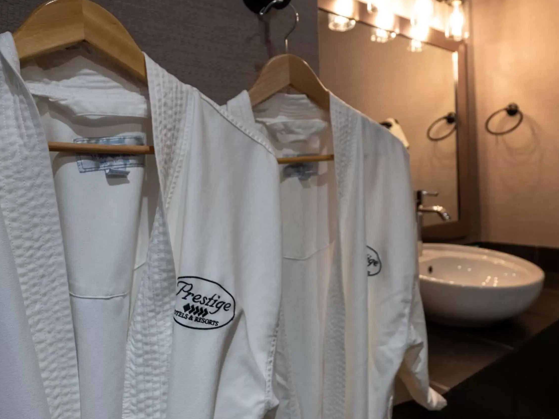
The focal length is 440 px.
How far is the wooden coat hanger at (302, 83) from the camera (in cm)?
75.2
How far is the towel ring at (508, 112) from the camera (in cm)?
198.7
